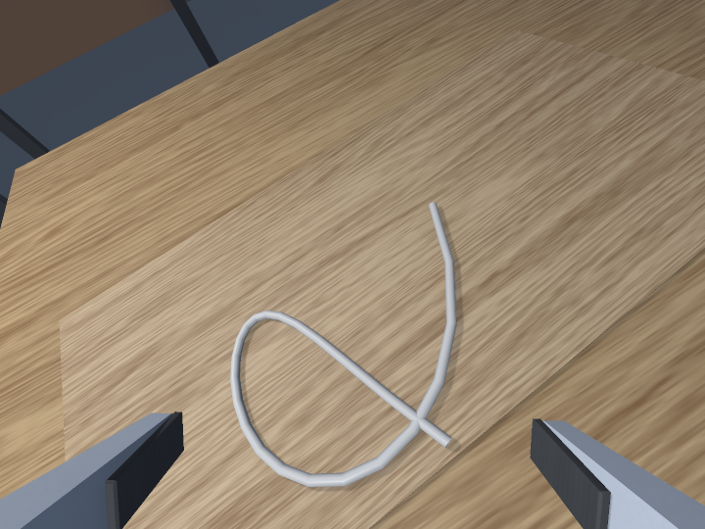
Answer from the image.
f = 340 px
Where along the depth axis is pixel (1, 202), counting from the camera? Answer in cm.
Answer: 100.6 centimeters
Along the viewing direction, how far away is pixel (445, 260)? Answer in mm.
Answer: 218 millimeters
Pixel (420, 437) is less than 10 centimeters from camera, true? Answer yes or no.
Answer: No
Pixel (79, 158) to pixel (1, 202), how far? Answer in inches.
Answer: 34.4 inches
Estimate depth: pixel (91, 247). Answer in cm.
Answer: 33.2 centimeters
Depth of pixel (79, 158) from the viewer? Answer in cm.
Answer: 44.7 centimeters
